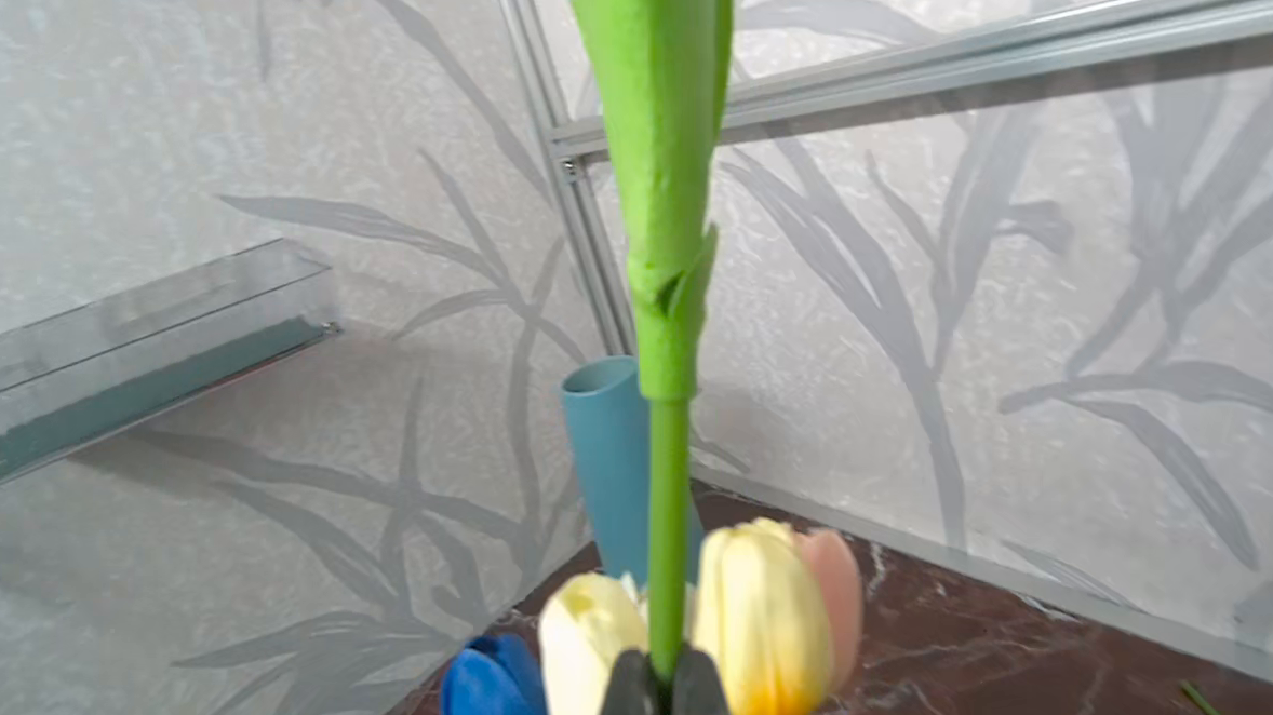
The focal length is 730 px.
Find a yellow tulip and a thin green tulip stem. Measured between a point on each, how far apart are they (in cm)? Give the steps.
Yellow tulip: pixel (763, 623), depth: about 17.1 cm
Thin green tulip stem: pixel (670, 412), depth: about 8.1 cm
Gap in the image plane: about 6.7 cm
Depth gap = 17.1 - 8.1 = 9.0 cm
Total distance = sqrt(gap in the image plane^2 + depth gap^2) = sqrt(6.7^2 + 9.0^2) = 11.2 cm
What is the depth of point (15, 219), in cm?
55.5
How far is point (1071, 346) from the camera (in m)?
0.510
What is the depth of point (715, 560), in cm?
17.8
